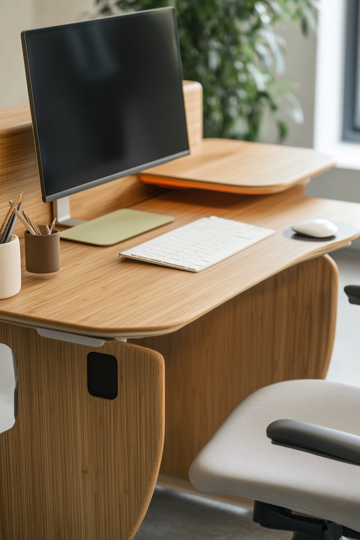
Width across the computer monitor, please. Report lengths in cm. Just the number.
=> 47
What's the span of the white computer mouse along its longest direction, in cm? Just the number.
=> 10
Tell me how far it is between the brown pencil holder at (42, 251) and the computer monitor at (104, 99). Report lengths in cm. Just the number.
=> 42
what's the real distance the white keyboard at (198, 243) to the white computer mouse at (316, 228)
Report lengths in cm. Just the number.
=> 28
